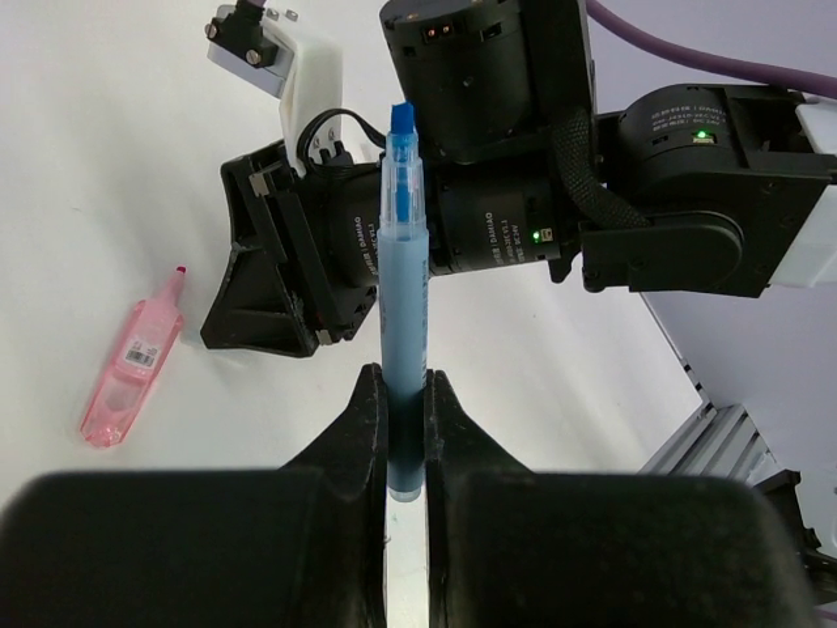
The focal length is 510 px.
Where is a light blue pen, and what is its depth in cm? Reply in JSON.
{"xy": [402, 234], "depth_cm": 10.4}
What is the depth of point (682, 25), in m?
0.66
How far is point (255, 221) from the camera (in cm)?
23.0
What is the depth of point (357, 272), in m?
0.24
